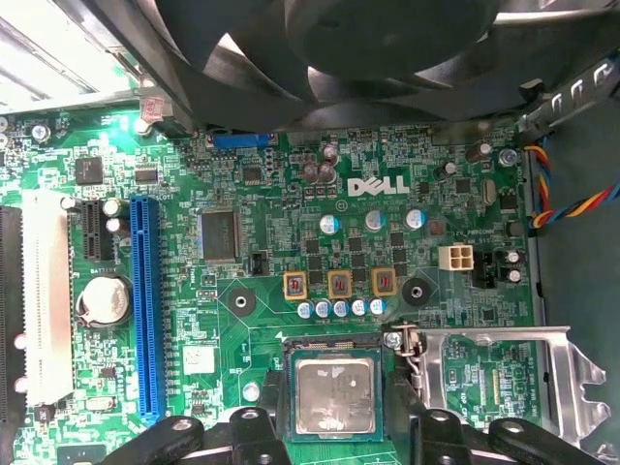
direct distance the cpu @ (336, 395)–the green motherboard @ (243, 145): 4.3 inches
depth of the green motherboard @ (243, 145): 6.4 inches
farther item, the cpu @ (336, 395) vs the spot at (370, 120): the cpu @ (336, 395)
